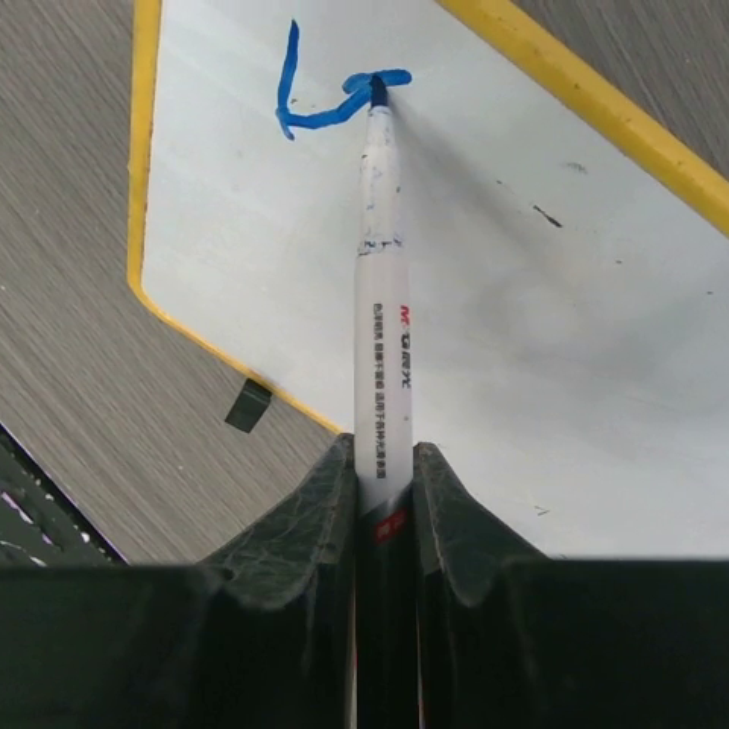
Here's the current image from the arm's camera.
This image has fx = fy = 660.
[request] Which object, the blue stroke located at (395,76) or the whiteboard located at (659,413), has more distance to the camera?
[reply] the whiteboard
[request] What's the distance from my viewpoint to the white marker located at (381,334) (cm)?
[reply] about 11.6 cm
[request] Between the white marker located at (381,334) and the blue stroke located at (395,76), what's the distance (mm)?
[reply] about 48 mm
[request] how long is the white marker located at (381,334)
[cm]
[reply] about 7.8 cm
